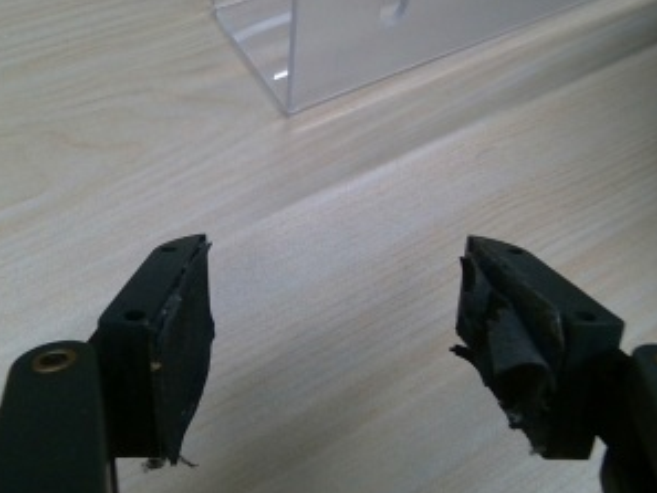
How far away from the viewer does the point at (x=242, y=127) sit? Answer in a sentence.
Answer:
It's 16.8 cm away.
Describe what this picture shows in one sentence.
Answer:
Two worn black gripper fingers are held open above a pale wood-grain surface, with part of a clear plastic object at the top of the view.
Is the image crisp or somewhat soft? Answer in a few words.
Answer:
Somewhat soft and grainy
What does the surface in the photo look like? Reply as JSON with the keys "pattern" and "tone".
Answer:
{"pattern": "wood grain", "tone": "light"}
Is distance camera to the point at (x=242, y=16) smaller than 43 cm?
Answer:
Yes.
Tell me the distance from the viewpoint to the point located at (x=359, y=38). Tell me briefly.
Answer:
Roughly 15.7 cm.
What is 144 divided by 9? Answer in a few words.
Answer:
It's 16
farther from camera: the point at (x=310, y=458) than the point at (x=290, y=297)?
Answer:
No.
